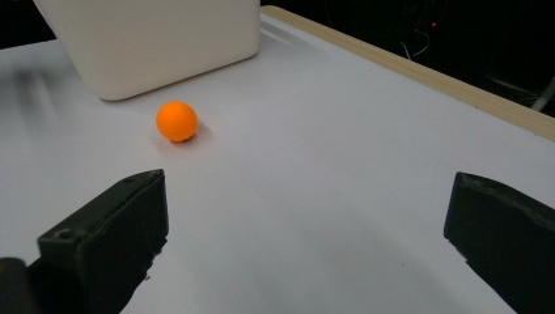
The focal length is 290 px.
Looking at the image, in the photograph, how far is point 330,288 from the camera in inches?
7.36

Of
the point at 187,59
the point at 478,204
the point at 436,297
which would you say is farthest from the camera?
the point at 187,59

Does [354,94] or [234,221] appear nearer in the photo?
[234,221]

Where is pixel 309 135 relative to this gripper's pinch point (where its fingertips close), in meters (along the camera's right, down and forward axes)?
(0.025, -0.029, 0.188)

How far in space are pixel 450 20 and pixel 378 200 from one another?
1.451 meters

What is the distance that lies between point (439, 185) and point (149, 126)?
0.974 feet

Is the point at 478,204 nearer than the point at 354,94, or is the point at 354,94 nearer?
the point at 478,204

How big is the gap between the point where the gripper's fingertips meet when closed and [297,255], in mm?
112

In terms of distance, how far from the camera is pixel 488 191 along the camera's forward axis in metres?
0.071

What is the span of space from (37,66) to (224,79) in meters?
0.292

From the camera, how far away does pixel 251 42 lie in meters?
0.413

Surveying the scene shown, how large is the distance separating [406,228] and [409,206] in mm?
23

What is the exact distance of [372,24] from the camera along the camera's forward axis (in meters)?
1.440

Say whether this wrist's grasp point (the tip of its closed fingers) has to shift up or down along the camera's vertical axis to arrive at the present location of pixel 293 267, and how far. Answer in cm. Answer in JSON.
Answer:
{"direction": "down", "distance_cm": 7.0}

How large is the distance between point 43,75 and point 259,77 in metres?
0.311

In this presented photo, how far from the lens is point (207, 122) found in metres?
0.319

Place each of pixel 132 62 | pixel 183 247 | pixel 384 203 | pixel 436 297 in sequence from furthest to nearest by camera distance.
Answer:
pixel 132 62 > pixel 384 203 > pixel 183 247 > pixel 436 297

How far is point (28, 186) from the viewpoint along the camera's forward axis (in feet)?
0.840

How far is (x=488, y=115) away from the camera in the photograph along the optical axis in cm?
31.9

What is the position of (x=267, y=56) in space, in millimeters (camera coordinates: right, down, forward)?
(-14, -153, 435)

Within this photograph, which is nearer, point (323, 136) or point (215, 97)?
point (323, 136)

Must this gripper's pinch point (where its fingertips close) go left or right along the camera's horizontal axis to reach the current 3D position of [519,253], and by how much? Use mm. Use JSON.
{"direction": "right", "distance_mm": 47}

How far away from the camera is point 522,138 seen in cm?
29.1

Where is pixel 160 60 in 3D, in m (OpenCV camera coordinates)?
(-0.141, -0.117, 0.344)

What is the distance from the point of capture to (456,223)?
0.266ft

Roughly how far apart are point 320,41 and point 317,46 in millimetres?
21

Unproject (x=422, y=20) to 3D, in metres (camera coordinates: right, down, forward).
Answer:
(0.726, -0.684, 1.413)
